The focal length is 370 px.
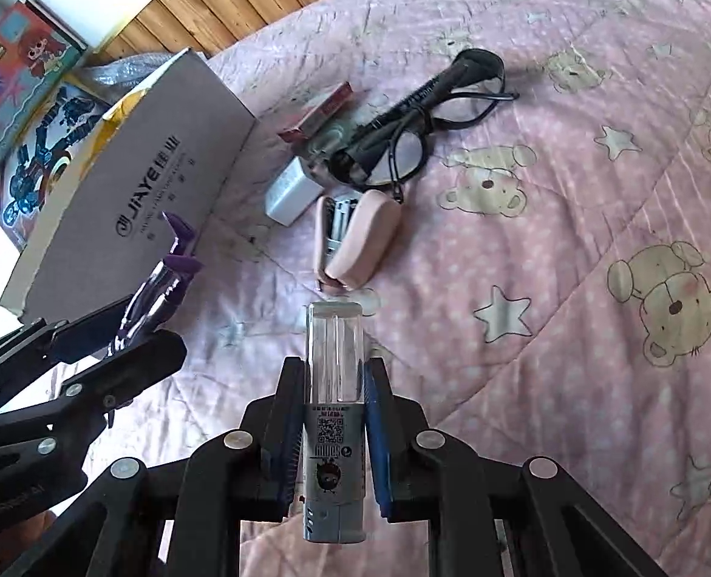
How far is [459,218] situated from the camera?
0.658 feet

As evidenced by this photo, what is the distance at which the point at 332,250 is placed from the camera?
21.3 centimetres

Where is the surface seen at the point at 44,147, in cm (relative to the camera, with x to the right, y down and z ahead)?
(-77.7, -34.8, 64.7)

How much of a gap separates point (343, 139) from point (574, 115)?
0.560 ft

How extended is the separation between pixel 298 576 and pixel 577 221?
22.6 centimetres

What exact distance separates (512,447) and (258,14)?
0.80 meters

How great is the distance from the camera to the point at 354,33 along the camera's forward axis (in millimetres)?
383

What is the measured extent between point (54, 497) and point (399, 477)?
9.9cm

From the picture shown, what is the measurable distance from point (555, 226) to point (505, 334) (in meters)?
0.06

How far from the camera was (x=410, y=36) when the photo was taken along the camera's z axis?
0.32 meters

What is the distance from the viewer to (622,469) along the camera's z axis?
0.356 feet

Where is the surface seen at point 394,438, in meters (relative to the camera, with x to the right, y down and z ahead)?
(0.010, 0.035, 0.083)

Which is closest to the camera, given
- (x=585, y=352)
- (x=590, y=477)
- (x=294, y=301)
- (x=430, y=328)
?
(x=590, y=477)

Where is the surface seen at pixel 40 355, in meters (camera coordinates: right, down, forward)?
(-0.152, 0.035, 0.132)

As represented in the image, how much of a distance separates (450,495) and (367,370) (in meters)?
0.06

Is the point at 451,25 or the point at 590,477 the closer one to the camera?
the point at 590,477

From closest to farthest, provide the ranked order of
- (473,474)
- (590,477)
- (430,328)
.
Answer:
(473,474), (590,477), (430,328)

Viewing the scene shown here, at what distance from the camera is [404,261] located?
20.6 centimetres

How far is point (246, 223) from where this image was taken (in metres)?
0.29

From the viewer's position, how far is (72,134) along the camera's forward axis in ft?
2.16

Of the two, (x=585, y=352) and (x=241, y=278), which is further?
(x=241, y=278)

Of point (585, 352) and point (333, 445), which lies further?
point (585, 352)

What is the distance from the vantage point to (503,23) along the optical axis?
0.26 metres
